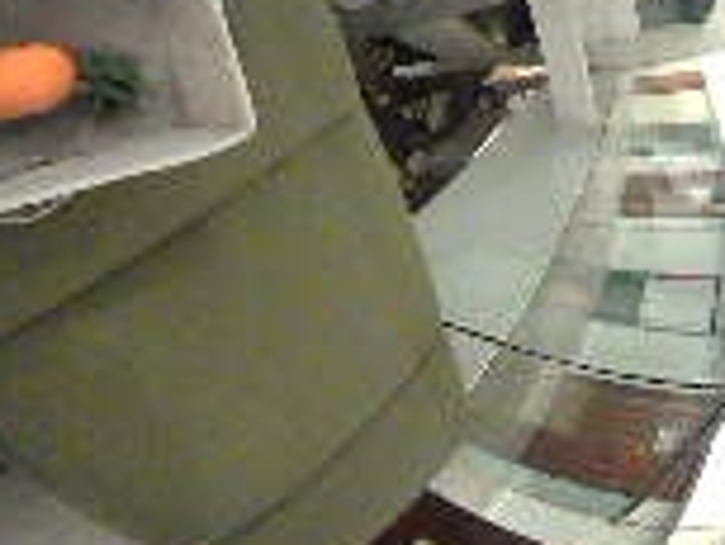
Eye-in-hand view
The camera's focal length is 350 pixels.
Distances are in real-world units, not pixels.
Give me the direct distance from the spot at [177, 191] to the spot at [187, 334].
Estimated: 0.2 metres.
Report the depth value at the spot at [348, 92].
Estimated at 0.5 metres.
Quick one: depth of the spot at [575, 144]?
The camera is 4.2 metres from the spot at [575, 144].
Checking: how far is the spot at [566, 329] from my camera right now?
Depth: 2.6 metres.
